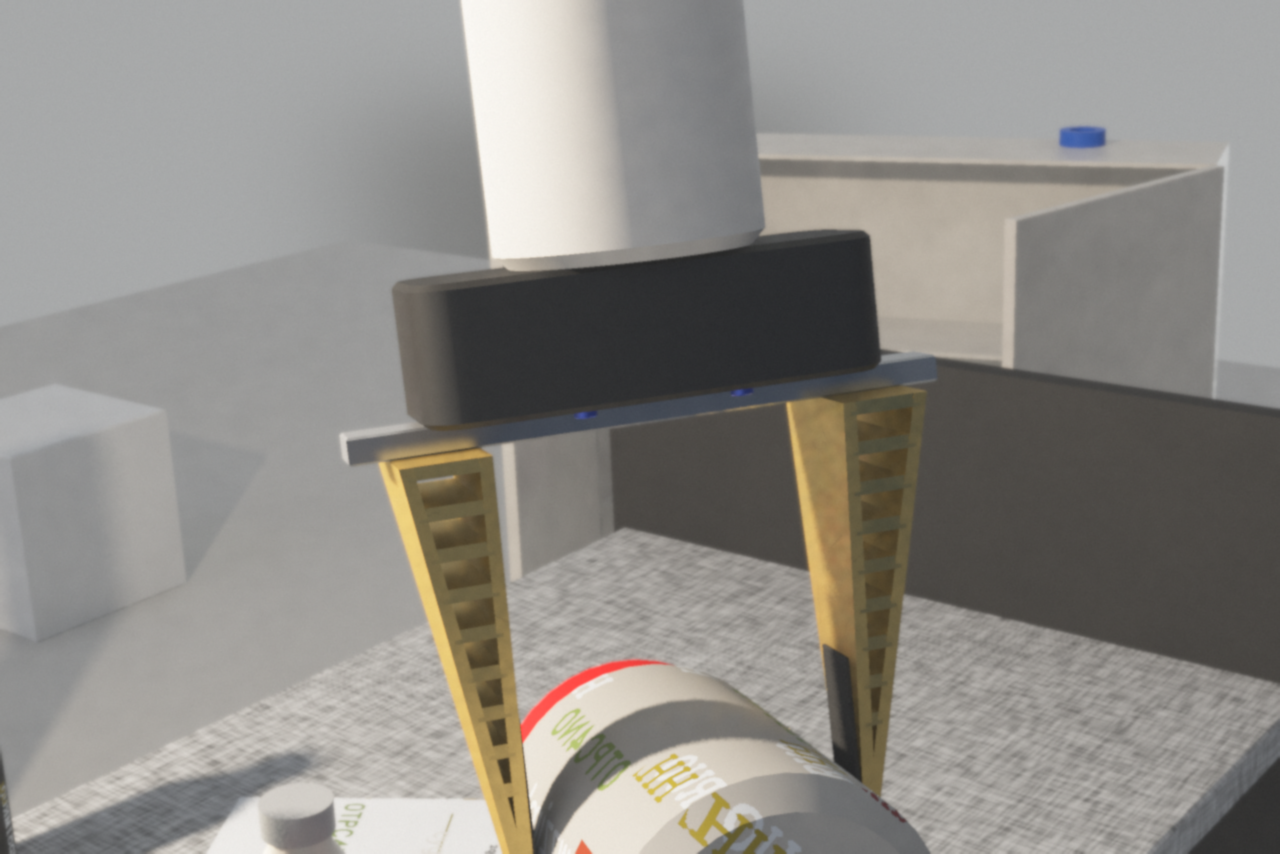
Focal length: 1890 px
<question>Could you check if pixel (439, 815) is closer to the camera than 240cm?
[A] Yes [B] No</question>
<answer>A</answer>
<question>am i right that pixel (385, 632) is further from camera than pixel (427, 851)
[A] No [B] Yes</question>
<answer>B</answer>
<question>Which is nearest the camera out of pixel (357, 698) and pixel (454, 829)?
[A] pixel (454, 829) [B] pixel (357, 698)</question>
<answer>A</answer>
